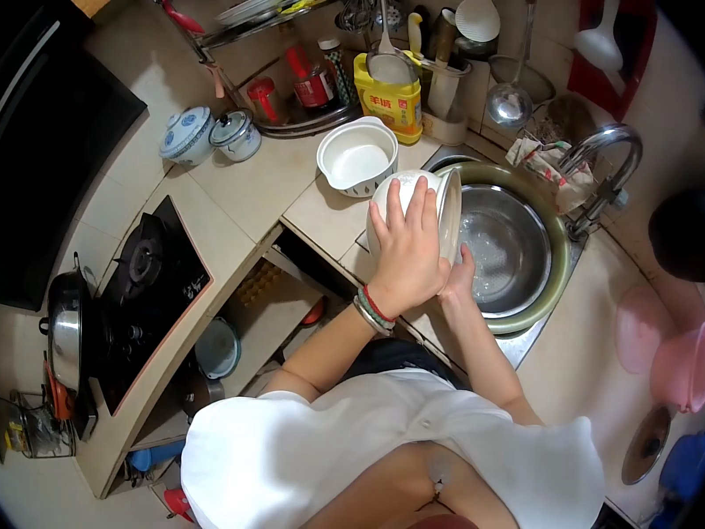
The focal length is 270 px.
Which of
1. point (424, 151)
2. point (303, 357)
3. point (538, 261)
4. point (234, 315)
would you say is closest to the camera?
point (303, 357)

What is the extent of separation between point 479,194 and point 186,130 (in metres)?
0.86

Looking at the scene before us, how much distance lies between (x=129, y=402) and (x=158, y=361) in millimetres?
238

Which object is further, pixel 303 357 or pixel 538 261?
pixel 538 261

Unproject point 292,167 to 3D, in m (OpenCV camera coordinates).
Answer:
(-0.156, -0.258, 0.673)

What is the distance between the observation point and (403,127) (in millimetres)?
546

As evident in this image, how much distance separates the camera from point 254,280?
128.4cm

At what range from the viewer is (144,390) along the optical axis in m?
0.56

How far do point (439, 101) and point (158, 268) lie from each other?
2.859 feet

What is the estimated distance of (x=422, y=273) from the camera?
0.935ft

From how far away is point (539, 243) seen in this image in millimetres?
514

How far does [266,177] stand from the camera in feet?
2.23

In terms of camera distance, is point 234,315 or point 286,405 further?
point 234,315

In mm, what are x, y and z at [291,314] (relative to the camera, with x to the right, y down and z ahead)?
(-276, 224, 1183)

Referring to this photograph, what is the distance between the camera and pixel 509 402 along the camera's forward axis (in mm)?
314

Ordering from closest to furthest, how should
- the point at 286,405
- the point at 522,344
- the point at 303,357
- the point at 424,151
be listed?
the point at 286,405 → the point at 303,357 → the point at 522,344 → the point at 424,151

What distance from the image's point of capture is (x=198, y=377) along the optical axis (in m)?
1.07

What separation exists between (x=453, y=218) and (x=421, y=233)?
0.623 feet

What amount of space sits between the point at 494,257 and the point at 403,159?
321mm

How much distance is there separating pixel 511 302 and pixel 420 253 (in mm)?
374

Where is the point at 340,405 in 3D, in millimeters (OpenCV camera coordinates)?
(-10, 132, 231)

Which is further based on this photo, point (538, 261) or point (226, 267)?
point (226, 267)

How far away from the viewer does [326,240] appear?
1.921ft
